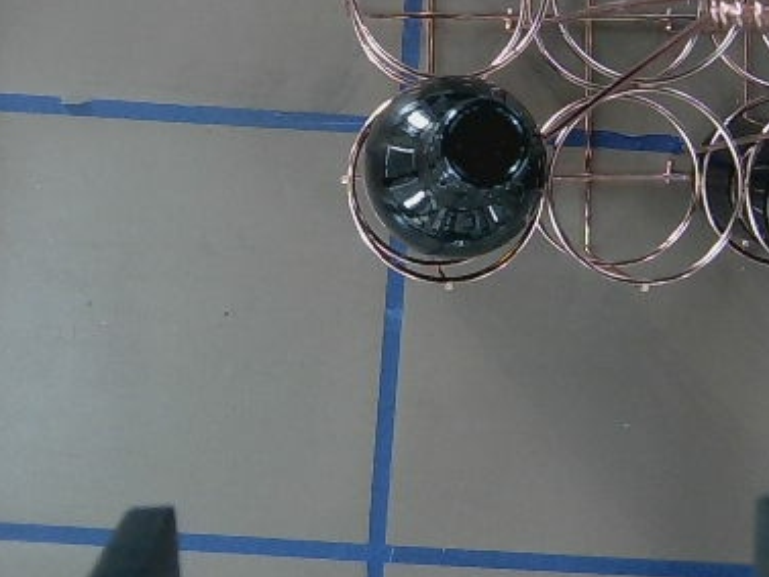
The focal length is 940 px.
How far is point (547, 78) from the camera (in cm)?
52.0
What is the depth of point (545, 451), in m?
0.53
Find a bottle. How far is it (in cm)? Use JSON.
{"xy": [455, 158], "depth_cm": 26.7}
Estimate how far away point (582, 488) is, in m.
0.53
